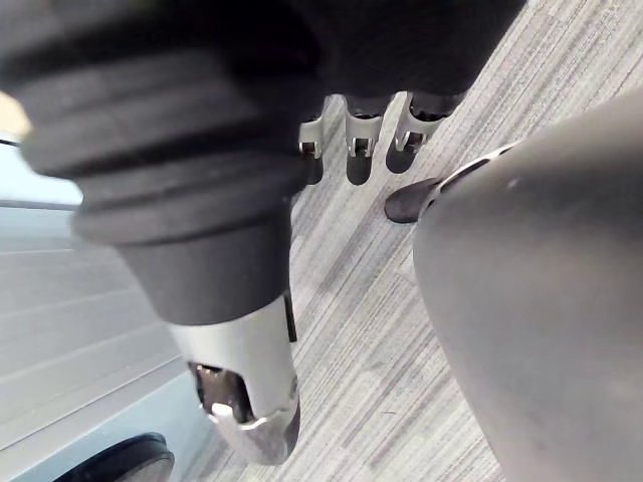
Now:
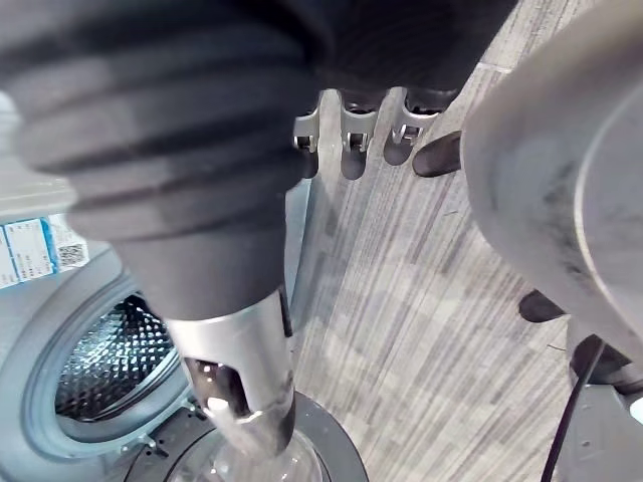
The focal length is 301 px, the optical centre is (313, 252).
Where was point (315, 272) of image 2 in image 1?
hidden
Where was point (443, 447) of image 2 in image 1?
out of view
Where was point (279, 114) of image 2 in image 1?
on the gripper
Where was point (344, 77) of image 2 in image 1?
on the gripper
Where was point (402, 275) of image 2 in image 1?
[329, 457]
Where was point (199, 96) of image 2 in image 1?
on the gripper
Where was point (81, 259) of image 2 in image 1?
out of view
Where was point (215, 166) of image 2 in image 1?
on the gripper
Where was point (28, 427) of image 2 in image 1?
out of view
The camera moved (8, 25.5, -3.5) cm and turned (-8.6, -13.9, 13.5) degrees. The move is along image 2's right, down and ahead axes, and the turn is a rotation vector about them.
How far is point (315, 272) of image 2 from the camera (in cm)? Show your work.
Match in image 1: hidden, so can't triangulate
Depth by eye: about 82.8 cm
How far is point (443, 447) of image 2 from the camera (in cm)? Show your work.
Match in image 1: out of view, so can't triangulate
Depth by eye: about 80.0 cm
